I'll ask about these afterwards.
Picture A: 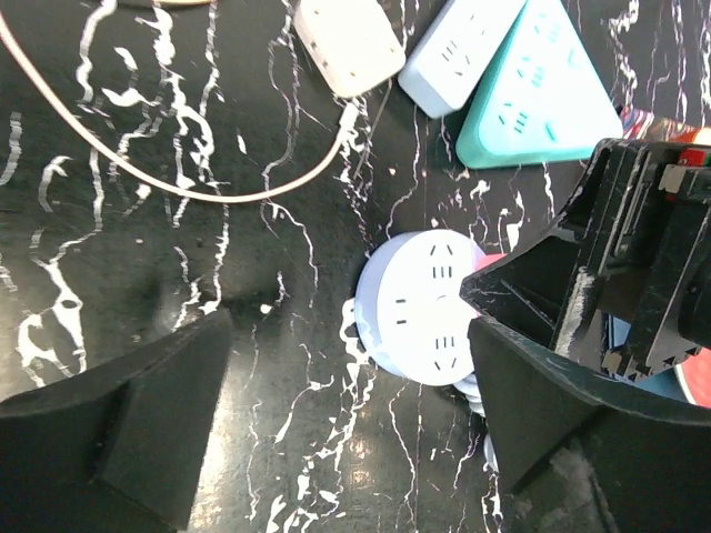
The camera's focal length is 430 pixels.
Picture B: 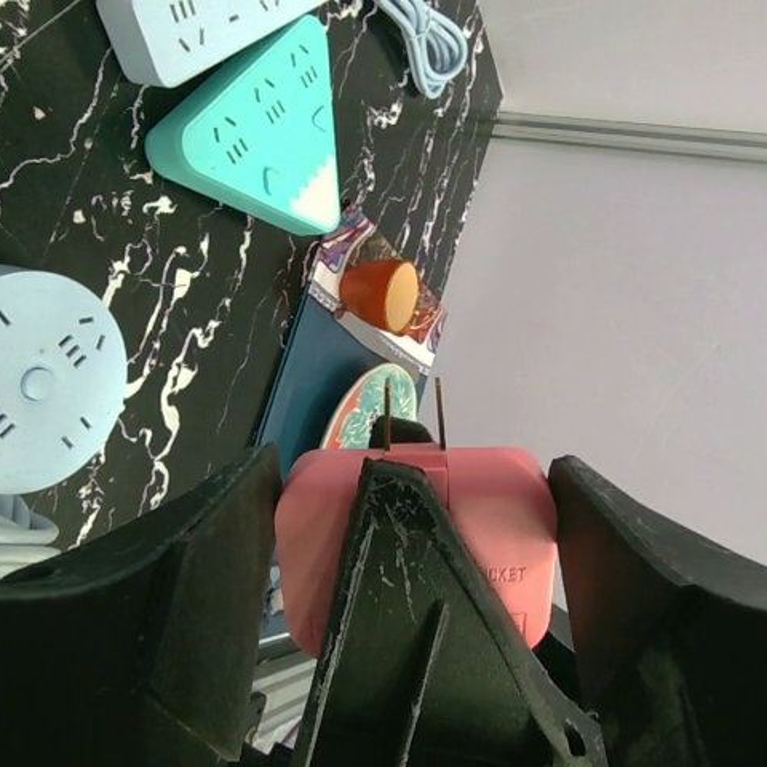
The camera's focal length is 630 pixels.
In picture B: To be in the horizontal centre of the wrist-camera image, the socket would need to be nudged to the right.
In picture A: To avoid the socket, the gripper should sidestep left.
